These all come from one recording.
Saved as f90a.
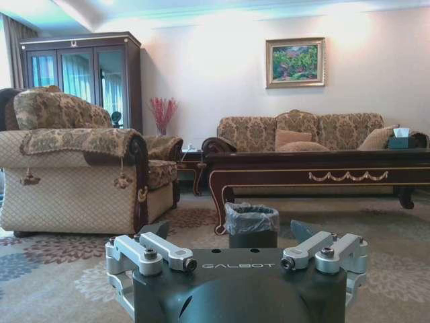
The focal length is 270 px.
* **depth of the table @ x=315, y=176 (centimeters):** 161
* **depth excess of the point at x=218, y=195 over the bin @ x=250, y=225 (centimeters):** 59
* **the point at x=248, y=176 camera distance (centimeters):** 165
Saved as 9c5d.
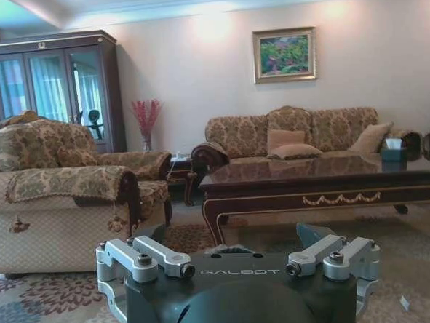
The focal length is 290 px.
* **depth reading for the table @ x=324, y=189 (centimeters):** 172
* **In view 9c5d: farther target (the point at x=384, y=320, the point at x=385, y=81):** point at x=385, y=81
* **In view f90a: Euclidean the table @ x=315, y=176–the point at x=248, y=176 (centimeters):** 41
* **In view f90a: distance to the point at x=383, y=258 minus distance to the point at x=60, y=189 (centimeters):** -35
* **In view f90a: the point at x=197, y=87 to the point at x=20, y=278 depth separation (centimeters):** 267
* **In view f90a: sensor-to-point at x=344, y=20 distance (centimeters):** 355
